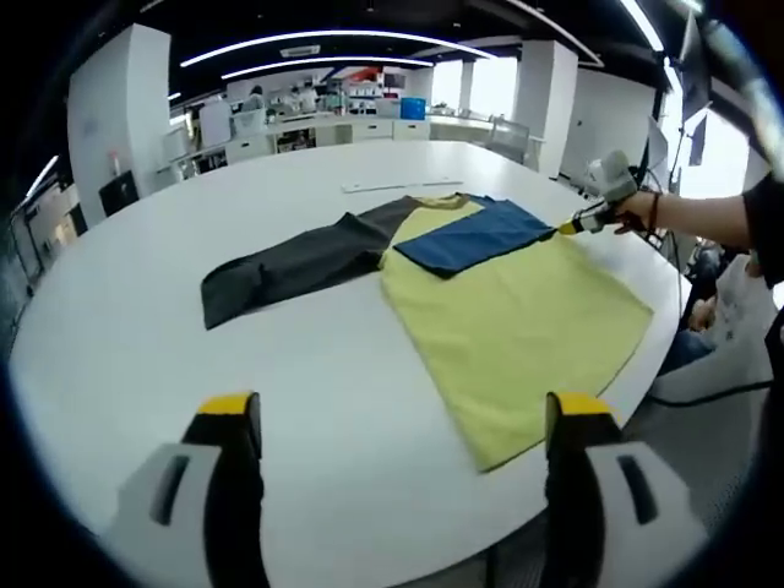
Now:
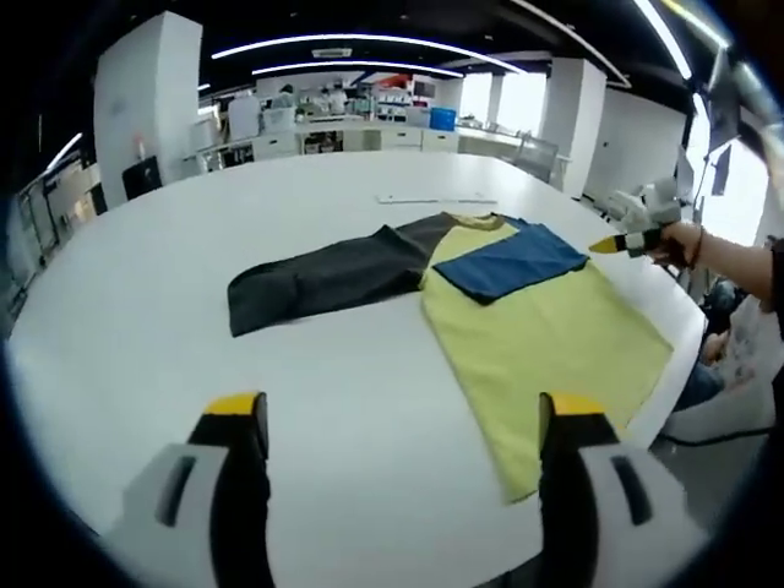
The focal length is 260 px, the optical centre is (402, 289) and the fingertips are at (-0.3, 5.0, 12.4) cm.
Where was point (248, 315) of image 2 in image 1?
[219, 308]
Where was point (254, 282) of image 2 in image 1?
[225, 276]
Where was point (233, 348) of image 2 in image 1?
[208, 341]
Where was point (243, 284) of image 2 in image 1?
[215, 280]
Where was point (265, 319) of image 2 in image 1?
[235, 310]
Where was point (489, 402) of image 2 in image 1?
[450, 371]
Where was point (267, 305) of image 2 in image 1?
[237, 297]
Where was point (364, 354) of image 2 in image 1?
[326, 333]
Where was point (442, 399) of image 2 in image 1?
[405, 372]
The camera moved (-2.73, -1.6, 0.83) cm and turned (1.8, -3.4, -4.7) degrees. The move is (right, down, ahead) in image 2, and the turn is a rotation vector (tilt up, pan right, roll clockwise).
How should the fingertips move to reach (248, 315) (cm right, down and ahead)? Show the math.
In image 1: (219, 308)
Lens distortion: too large to triangulate
Estimated depth ≈ 24.2 cm
Right of the camera ≈ -16.6 cm
Down from the camera ≈ 2.8 cm
From the fingertips = (right, down, depth) − fingertips = (-16.6, 2.8, 24.2) − (-0.3, 5.0, 12.4) = (-16.3, -2.2, 11.8) cm
If I closed now, would that point be between the fingertips? no
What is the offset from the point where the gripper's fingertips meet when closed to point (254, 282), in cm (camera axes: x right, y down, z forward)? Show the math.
In image 1: (225, 276)
Lens distortion: too large to triangulate
Estimated depth ≈ 27.0 cm
Right of the camera ≈ -17.5 cm
Down from the camera ≈ -0.8 cm
From the fingertips = (right, down, depth) − fingertips = (-17.5, -0.8, 27.0) − (-0.3, 5.0, 12.4) = (-17.2, -5.8, 14.6) cm
If I closed now, would that point be between the fingertips? no
